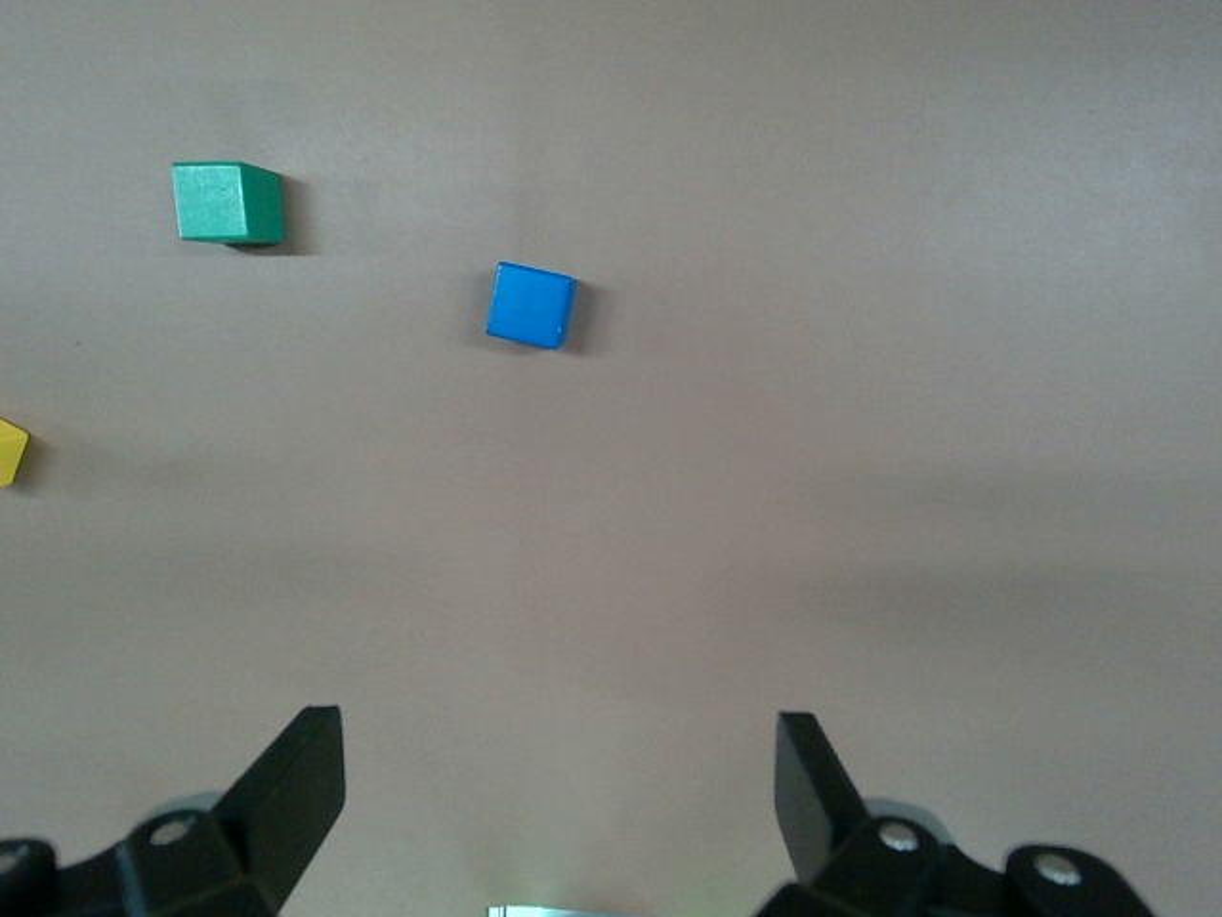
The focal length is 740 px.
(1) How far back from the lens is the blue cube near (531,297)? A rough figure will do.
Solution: Approx. 19 inches.
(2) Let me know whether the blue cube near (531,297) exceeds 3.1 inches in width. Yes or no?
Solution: No.
